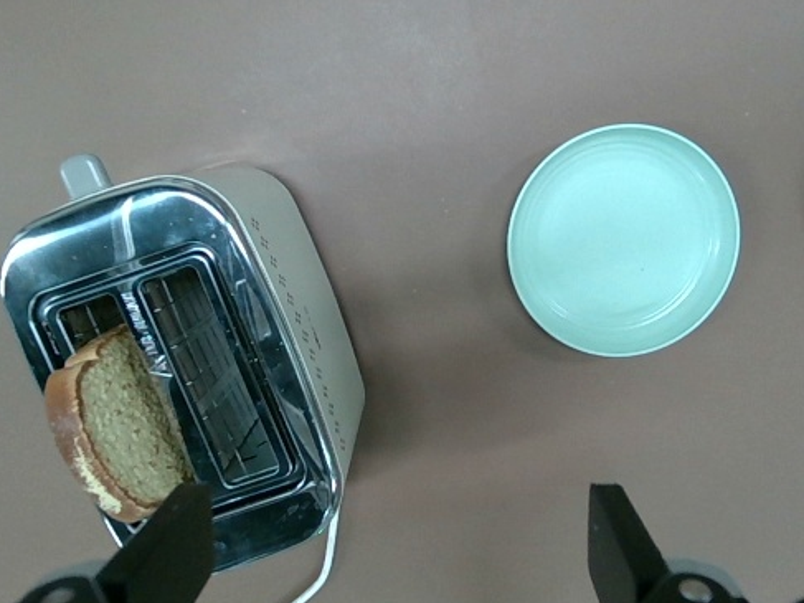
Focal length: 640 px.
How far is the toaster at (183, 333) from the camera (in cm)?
39.4
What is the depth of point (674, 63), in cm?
53.6
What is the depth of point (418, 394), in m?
0.581
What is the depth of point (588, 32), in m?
0.529
